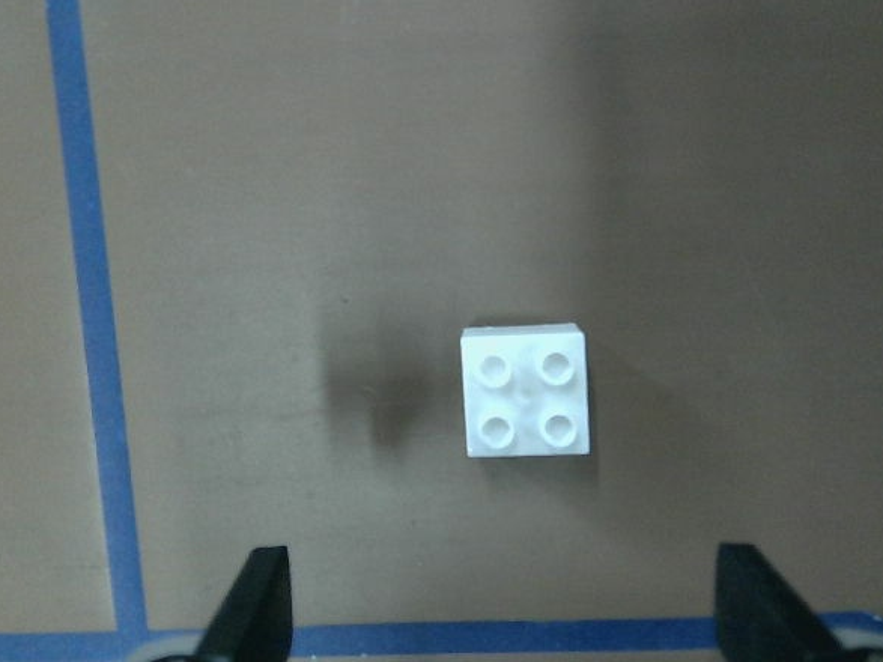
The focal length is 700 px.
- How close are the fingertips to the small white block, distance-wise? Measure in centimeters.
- around 4.4cm
